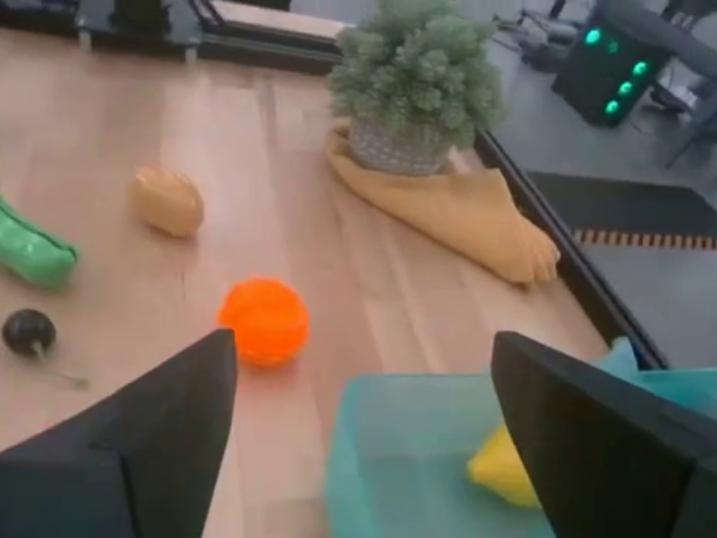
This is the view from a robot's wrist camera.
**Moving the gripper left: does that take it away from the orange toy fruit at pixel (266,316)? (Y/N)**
N

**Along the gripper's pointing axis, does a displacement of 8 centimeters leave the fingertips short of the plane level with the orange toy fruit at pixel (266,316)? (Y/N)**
Y

